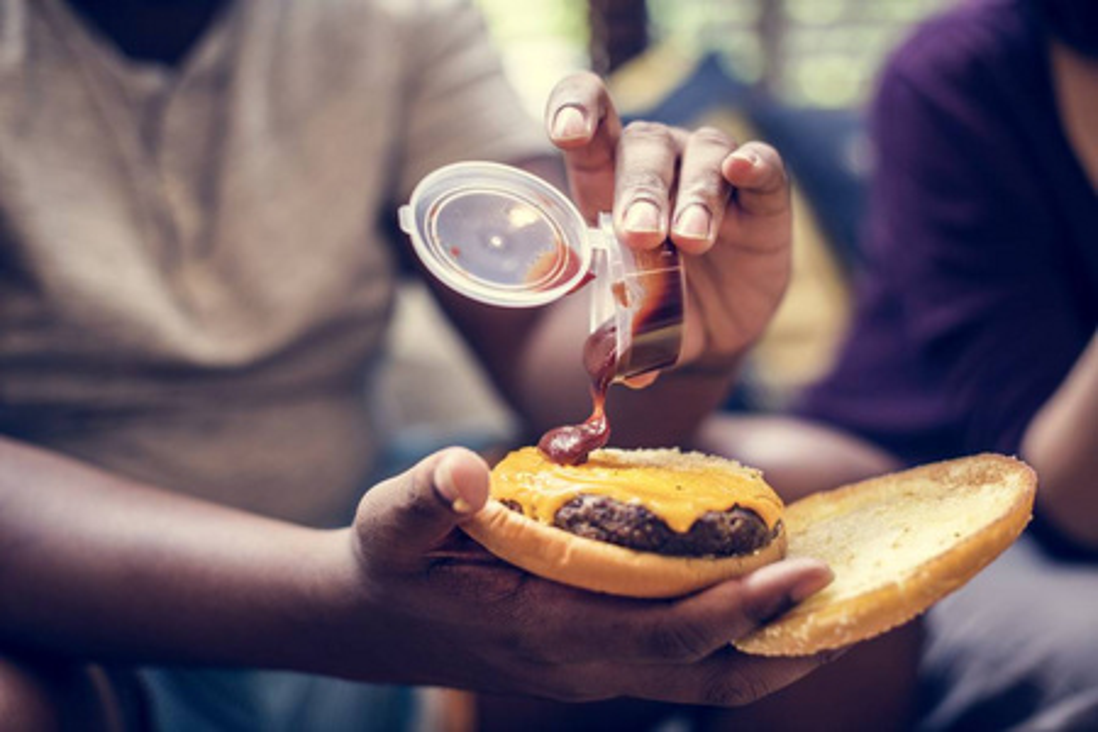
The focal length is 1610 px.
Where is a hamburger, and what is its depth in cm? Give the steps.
Pixel: (757, 530)
Endpoints: (469, 520), (1011, 540)
Apparent size = √((1011 - 469)² + (540 - 520)²) = 542 px
Actual size ≈ 17.9 cm
Distance from the camera = focal length × actual size / apparent size = 1610 × 17.9 / 542 = 53.2 cm
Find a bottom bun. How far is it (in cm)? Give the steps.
Pixel: (606, 557)
Endpoints: (462, 528), (777, 559)
Apparent size = √((777 - 462)² + (559 - 528)²) = 317 px
Actual size ≈ 10.2 cm
Distance from the camera = focal length × actual size / apparent size = 1610 × 10.2 / 317 = 51.8 cm
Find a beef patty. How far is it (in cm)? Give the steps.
Pixel: (657, 530)
Endpoints: (506, 503), (772, 540)
Apparent size = √((772 - 506)² + (540 - 503)²) = 269 px
Actual size ≈ 8.8 cm
Distance from the camera = focal length × actual size / apparent size = 1610 × 8.8 / 269 = 52.7 cm
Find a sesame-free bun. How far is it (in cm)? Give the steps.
Pixel: (613, 557)
Endpoints: (464, 523), (782, 528)
Apparent size = √((782 - 464)² + (528 - 523)²) = 318 px
Actual size ≈ 10.2 cm
Distance from the camera = focal length × actual size / apparent size = 1610 × 10.2 / 318 = 51.6 cm
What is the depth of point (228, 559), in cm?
60.6
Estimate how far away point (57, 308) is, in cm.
71.6
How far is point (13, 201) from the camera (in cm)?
71.0
